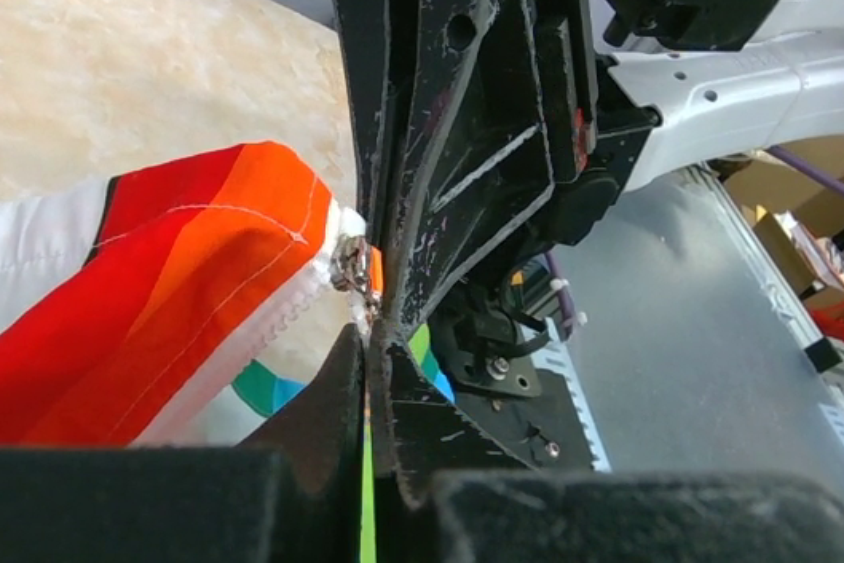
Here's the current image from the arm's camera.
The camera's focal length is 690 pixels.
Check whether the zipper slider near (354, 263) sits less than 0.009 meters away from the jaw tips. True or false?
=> false
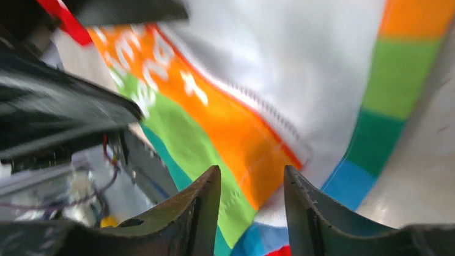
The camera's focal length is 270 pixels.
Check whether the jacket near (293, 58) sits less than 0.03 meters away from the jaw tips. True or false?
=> false
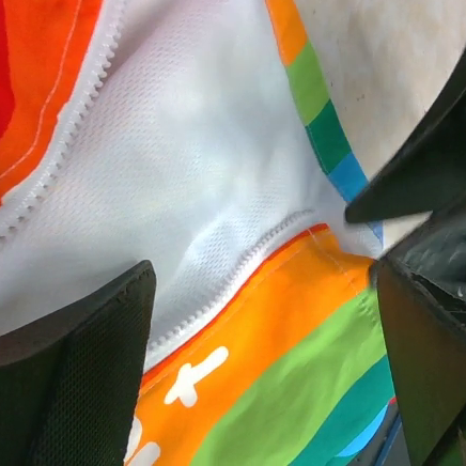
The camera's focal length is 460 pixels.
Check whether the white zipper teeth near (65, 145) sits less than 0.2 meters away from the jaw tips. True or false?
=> true
